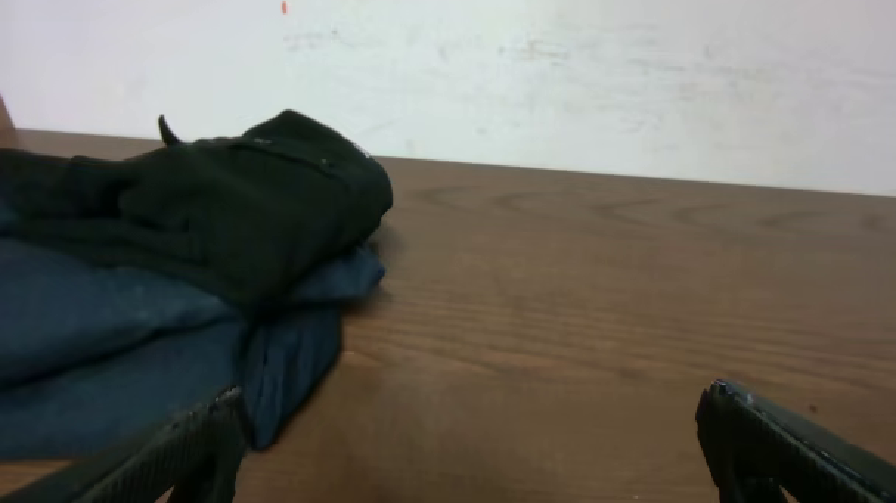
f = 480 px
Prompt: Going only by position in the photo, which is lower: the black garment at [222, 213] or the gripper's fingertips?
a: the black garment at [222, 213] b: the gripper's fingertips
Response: b

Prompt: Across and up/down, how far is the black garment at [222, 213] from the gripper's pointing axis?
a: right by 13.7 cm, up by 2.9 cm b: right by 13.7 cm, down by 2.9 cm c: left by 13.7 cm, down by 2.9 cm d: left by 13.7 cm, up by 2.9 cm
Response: c

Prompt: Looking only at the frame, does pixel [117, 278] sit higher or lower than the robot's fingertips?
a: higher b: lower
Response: a

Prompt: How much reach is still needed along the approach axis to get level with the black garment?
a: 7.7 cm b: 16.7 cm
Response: b

